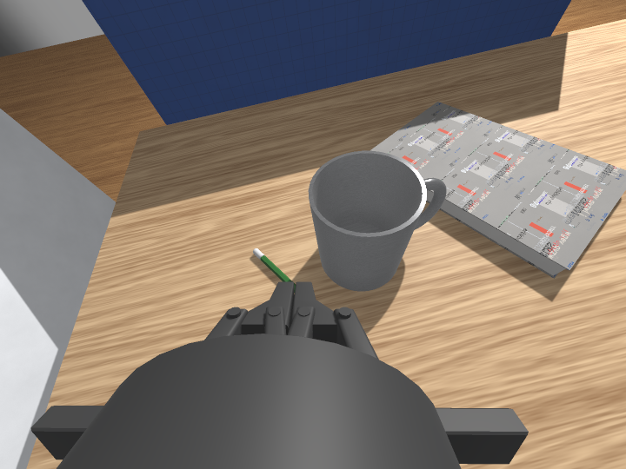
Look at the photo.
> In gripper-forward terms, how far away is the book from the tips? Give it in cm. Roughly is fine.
18
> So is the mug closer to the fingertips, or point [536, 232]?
mug
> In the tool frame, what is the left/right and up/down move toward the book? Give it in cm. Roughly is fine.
23 to the right, 2 up
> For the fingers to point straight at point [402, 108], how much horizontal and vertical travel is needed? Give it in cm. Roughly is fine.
15 to the right, 11 up
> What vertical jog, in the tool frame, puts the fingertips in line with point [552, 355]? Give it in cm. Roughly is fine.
9 down
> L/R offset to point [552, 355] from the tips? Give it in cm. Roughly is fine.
20 to the right
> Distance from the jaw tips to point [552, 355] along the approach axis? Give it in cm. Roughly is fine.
5
